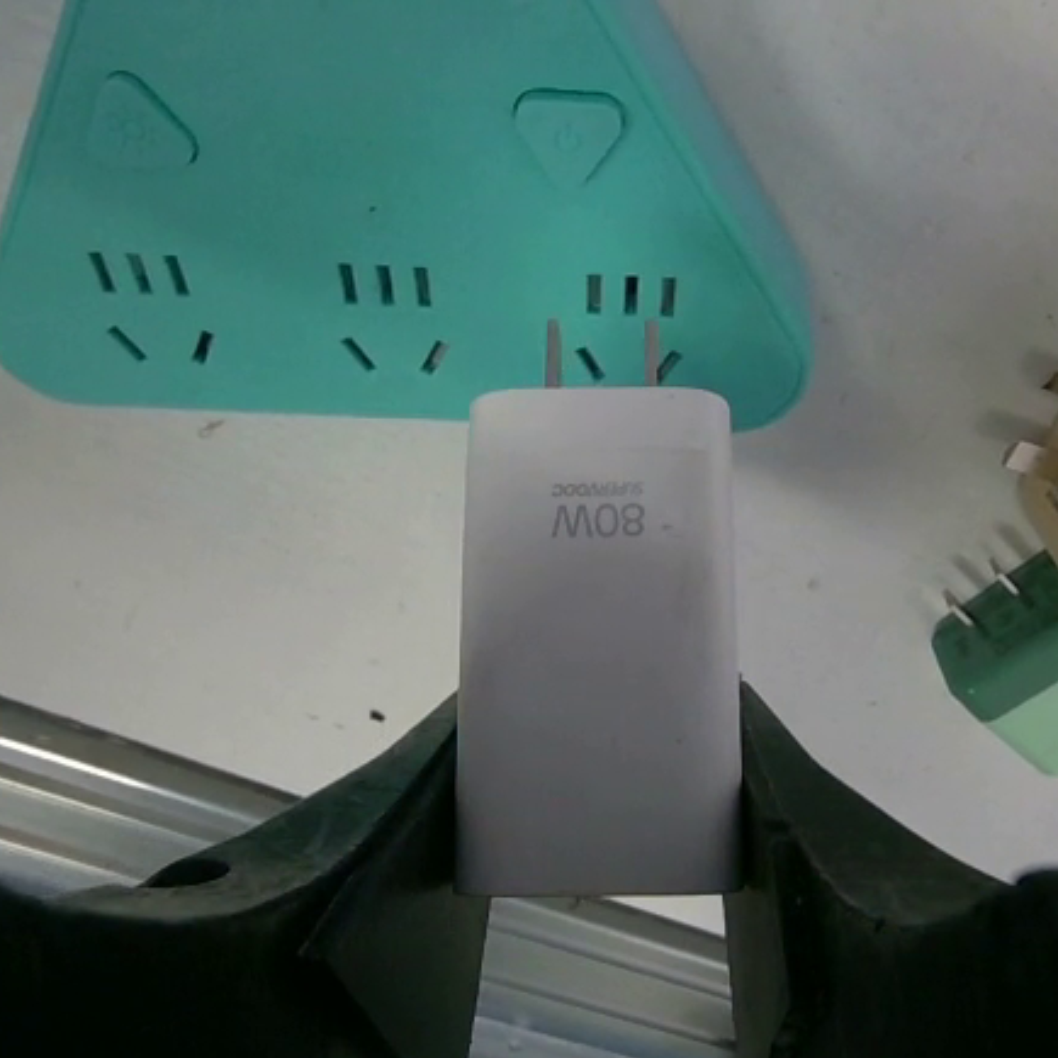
Sweeping a ruler's edge bottom-to-top across the picture, which object does it meet first, the teal power strip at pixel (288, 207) or the white plug? Answer: The white plug
Which direction word would mislead someone about where the white plug is relative to the teal power strip, left or right? Answer: Left
Sweeping your eyes left to right across the picture, which one do you see second, the white plug or the teal power strip? Answer: The white plug
If a sensor reports each object's distance from the lens in meters, which reading would be higher, the teal power strip or the white plug? Answer: The teal power strip
If this were one lens of a stereo pair, which would show the larger disparity between left and right images: the teal power strip or the white plug? Answer: The white plug
